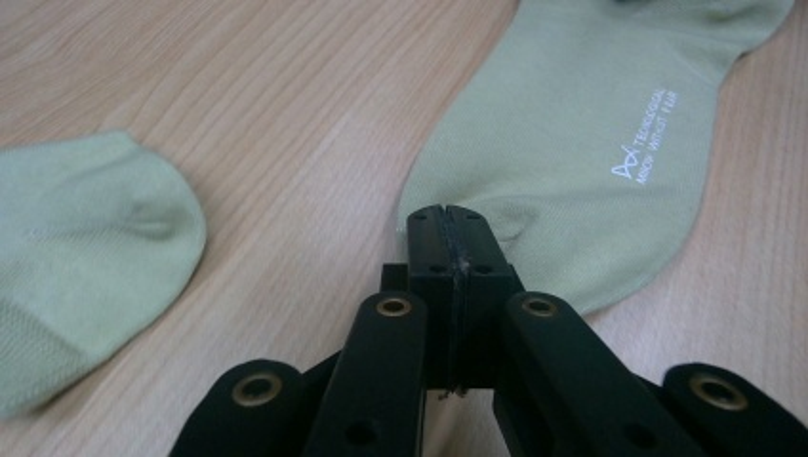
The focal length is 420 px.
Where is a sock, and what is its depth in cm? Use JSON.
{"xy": [572, 143], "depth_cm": 12.9}
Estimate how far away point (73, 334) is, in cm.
10.3
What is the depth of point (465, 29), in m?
0.165
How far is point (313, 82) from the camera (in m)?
0.153
